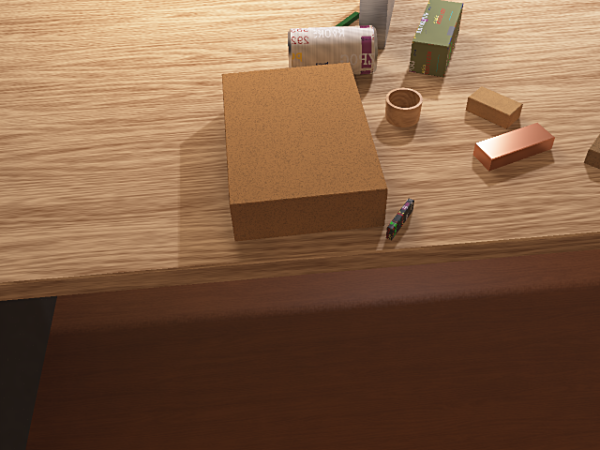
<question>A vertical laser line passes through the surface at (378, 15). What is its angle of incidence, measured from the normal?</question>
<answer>about 90 deg</answer>
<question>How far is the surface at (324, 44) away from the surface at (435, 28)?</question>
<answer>about 165 mm</answer>
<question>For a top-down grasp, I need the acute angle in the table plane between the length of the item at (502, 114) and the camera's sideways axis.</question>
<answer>about 42 deg</answer>
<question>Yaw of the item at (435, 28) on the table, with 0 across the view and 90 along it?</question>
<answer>about 71 deg</answer>
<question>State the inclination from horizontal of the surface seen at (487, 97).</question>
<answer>about 0 deg</answer>
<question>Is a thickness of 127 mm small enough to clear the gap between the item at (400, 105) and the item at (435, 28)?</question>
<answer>no</answer>
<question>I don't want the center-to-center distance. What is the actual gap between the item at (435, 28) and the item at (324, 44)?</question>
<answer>about 49 mm</answer>
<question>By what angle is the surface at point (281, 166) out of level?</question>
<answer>about 0 deg</answer>
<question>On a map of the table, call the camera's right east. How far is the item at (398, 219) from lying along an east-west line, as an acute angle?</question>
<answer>about 57 deg</answer>
